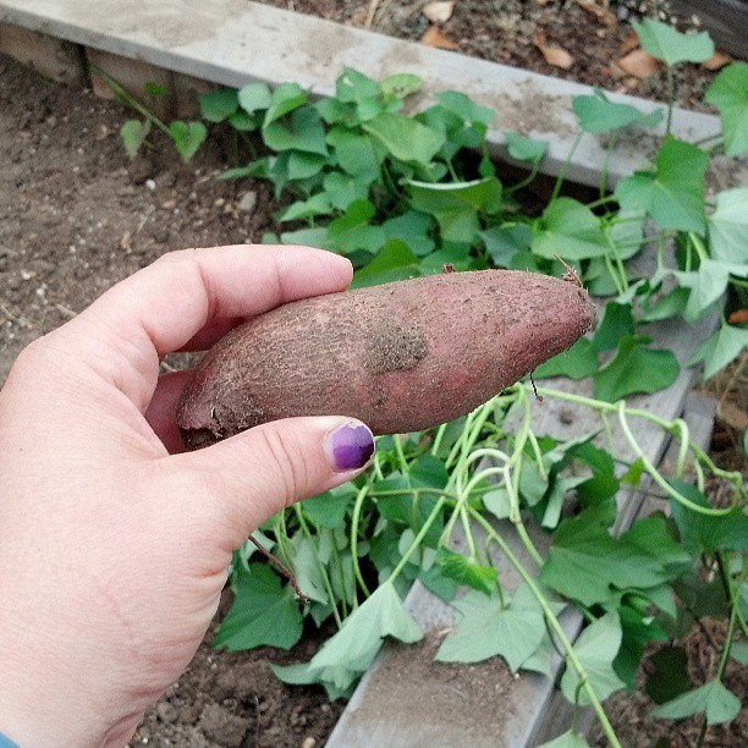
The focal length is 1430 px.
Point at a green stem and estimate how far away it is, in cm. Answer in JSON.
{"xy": [659, 476], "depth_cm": 112.0}
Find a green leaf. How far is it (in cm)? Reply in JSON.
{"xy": [599, 560], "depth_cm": 110.5}
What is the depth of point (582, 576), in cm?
109.9
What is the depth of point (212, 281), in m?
0.98
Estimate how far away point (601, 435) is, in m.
1.21
